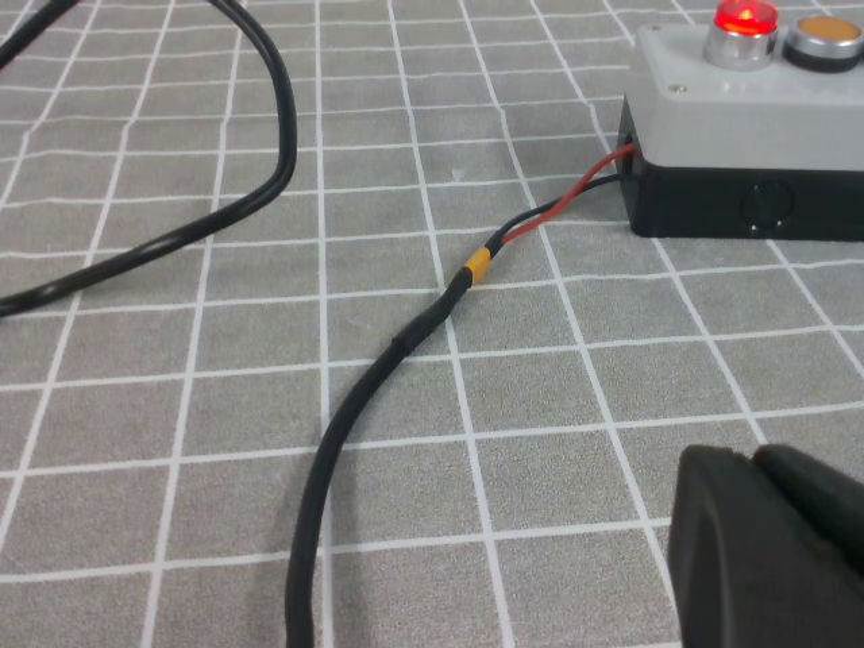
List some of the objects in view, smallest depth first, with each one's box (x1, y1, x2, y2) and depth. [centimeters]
- black cable: [285, 174, 629, 648]; 22.7 cm
- black cable: [0, 0, 297, 319]; 31.6 cm

